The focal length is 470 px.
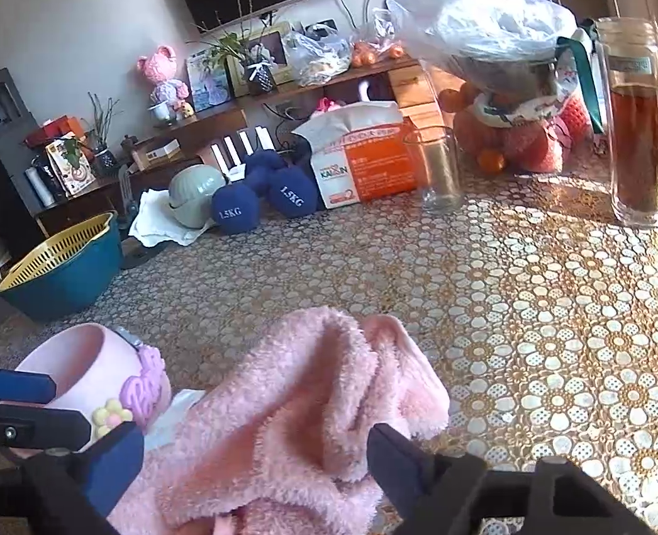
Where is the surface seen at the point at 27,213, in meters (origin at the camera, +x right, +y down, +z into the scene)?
(-1.687, -0.353, 2.258)

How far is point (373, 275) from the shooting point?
16.03 inches

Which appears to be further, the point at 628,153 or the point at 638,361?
the point at 628,153

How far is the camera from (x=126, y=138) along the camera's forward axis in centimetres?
218.5

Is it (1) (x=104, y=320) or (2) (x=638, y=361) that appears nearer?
(2) (x=638, y=361)

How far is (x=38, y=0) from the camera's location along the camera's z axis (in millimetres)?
1864

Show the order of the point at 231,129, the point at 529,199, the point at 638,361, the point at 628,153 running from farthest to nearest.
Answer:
the point at 231,129 > the point at 529,199 > the point at 628,153 > the point at 638,361

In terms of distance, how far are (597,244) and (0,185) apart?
2.834 m

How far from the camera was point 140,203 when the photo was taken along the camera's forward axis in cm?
62.9

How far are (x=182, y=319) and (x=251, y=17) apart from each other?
5.840ft

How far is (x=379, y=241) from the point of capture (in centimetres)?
45.7

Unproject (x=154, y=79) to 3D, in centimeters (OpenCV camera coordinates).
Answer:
(-78.1, -90.4, 197.0)

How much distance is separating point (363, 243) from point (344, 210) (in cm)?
9.5

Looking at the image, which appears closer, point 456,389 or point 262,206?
point 456,389

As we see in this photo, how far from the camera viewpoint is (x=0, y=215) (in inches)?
92.29

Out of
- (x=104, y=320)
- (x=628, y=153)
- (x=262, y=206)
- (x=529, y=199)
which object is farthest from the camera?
(x=262, y=206)

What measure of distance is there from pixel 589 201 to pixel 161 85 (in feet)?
6.638

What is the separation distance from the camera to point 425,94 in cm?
157.3

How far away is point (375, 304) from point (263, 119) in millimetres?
1819

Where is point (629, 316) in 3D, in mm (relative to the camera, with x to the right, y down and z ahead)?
(207, 26, 272)

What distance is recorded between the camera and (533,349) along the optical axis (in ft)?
0.907

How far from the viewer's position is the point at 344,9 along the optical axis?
176.0 centimetres

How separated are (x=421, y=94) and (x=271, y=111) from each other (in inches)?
28.22
